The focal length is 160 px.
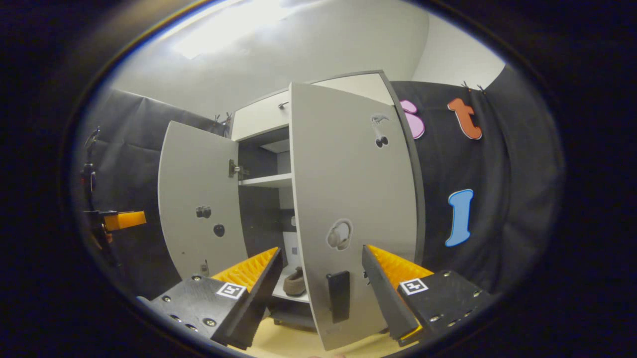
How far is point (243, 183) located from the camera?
45.6 cm

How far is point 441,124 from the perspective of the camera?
510 millimetres

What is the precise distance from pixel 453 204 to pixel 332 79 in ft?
2.32

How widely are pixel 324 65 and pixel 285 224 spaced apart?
5.756 feet

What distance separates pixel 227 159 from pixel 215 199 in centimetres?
13.6

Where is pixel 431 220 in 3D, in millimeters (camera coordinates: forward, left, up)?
(545, -482, -185)

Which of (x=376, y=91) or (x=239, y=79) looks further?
(x=239, y=79)

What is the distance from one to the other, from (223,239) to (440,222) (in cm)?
80.7

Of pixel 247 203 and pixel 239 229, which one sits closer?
pixel 239 229

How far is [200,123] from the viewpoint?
2.174 ft

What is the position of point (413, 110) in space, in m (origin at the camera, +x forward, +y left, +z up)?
(0.560, -0.428, 0.369)

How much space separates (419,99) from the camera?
54.9 cm

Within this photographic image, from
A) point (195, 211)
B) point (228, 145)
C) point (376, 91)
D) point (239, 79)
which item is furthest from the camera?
point (239, 79)

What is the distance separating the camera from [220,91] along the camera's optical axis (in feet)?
4.62

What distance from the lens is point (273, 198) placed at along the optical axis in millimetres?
649

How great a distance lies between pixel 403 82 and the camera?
0.58m

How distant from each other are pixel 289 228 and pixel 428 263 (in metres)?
0.70

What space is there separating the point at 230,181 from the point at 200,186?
10.9cm

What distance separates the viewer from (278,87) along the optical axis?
62.16 inches

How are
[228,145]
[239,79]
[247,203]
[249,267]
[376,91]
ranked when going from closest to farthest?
[249,267]
[376,91]
[228,145]
[247,203]
[239,79]

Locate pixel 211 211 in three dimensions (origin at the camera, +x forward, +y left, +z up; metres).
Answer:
(0.333, 0.273, -0.082)

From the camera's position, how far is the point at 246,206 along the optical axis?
474 mm

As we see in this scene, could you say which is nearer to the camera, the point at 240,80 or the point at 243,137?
the point at 243,137
